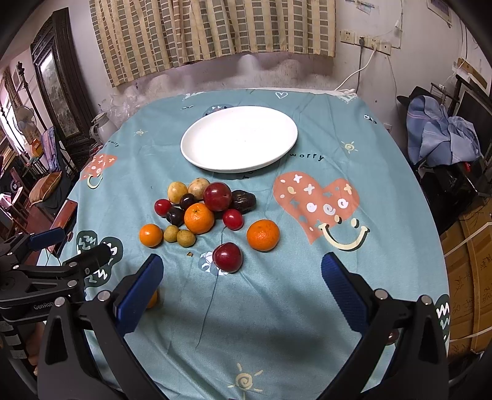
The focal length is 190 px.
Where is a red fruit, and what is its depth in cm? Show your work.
Pixel: (228, 256)
Endpoints: (217, 247), (239, 268)
Apparent size = √((239 − 217)² + (268 − 247)²) = 30 px
True size ≈ 3.9 cm
Distance = focal length × true size / apparent size = 190 × 3.9 / 30 = 24.7 cm
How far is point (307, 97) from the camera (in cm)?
53.0
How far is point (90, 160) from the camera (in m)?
1.048
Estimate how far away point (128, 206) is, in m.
0.339
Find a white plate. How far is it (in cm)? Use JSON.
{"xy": [245, 138], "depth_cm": 41.8}
